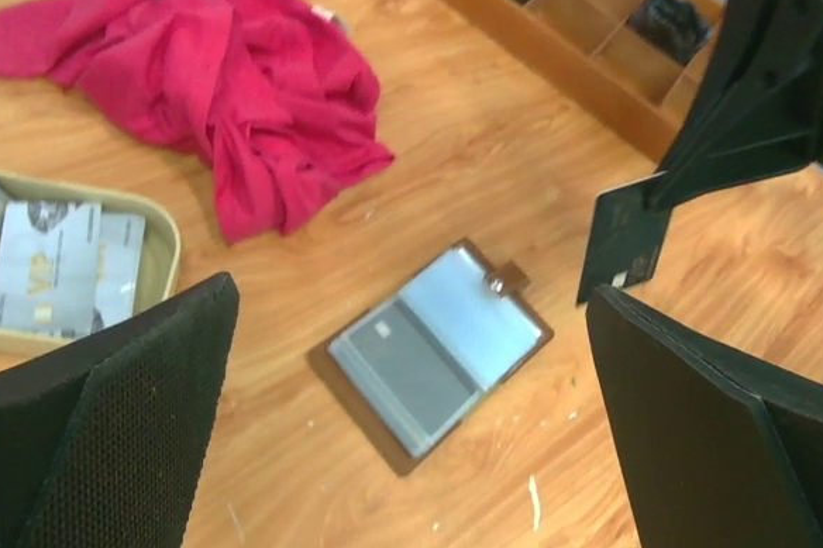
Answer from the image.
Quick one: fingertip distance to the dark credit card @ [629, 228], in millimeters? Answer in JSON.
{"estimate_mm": 205}
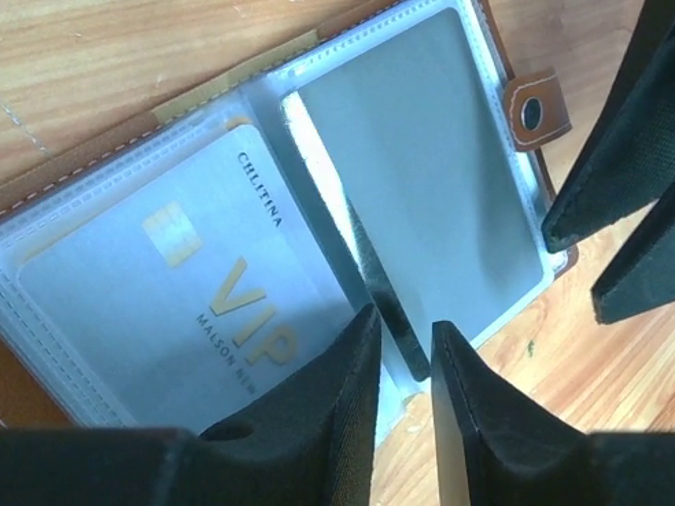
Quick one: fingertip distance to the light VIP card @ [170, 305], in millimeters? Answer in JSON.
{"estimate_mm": 58}
